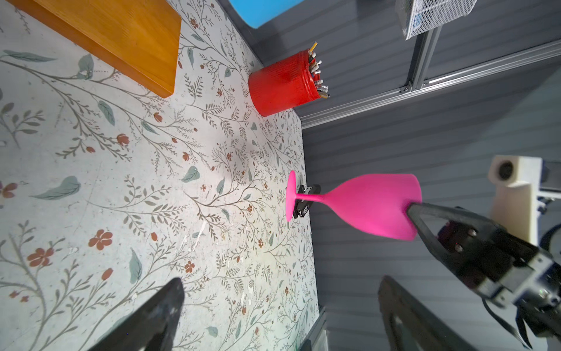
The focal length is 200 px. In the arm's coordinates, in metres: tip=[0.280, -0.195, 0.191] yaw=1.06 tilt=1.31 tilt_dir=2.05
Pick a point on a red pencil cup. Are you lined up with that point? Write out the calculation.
Red pencil cup: pixel (281, 84)
Going straight down, the gripper lands at: (85, 289)
Offset right in the picture ≈ 0.182 m
Offset up in the picture ≈ 0.378 m
Picture right, in the arm's axes = (cos(yaw), sin(yaw)) = (cos(1.06), sin(1.06)) = (0.489, 0.872)
Picture up, in the arm's axes = (-sin(yaw), cos(yaw)) = (-0.872, 0.489)
Move = offset right × picture right + offset up × picture up = 0.182 × (0.489, 0.872) + 0.378 × (-0.872, 0.489) = (-0.241, 0.344) m
Goal = tip + move = (0.280, -0.195) + (-0.241, 0.344) = (0.039, 0.149) m
Length of the move = √((-0.241)² + 0.344²) = 0.420 m
Lined up (within 0.02 m)? 0.420 ≥ 0.02, so no
